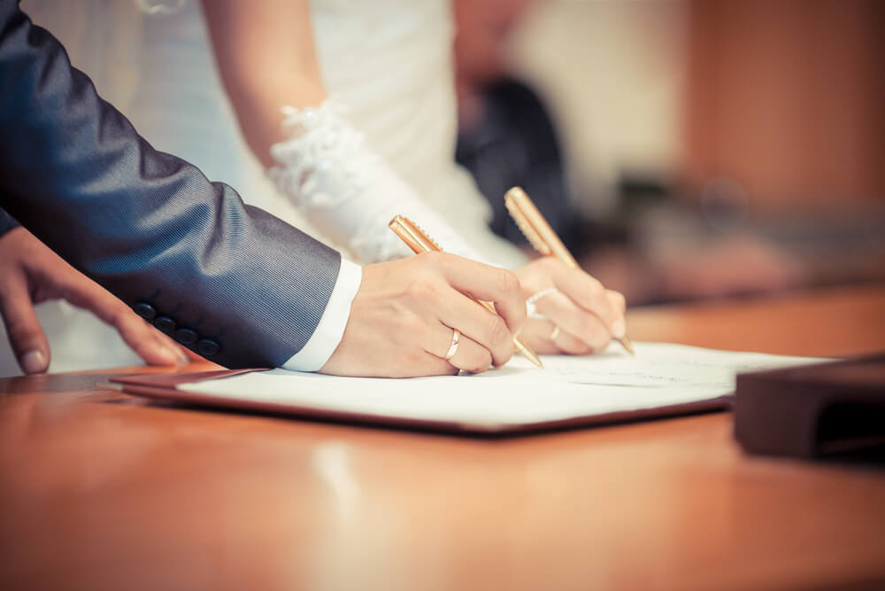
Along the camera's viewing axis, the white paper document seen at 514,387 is 55.6 centimeters out.
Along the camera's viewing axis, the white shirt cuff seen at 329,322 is 59.1 centimeters out.
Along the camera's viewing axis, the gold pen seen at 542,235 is 72.8 centimeters out.
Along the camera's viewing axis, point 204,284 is 57.5 centimeters out.
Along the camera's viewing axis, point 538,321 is 71.7 centimeters out.
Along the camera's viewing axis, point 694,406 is 53.0 centimeters out.
